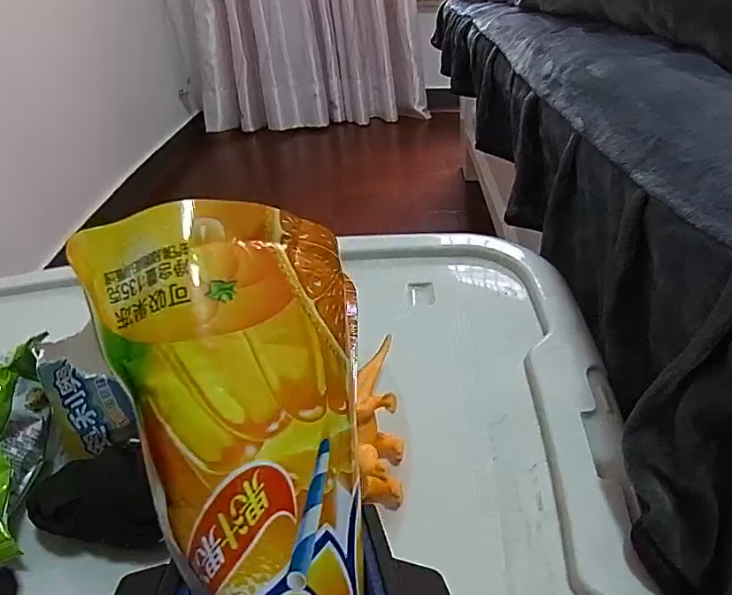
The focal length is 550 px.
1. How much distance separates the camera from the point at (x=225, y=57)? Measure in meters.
It's 1.813 m away.
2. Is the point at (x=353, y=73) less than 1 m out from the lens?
no
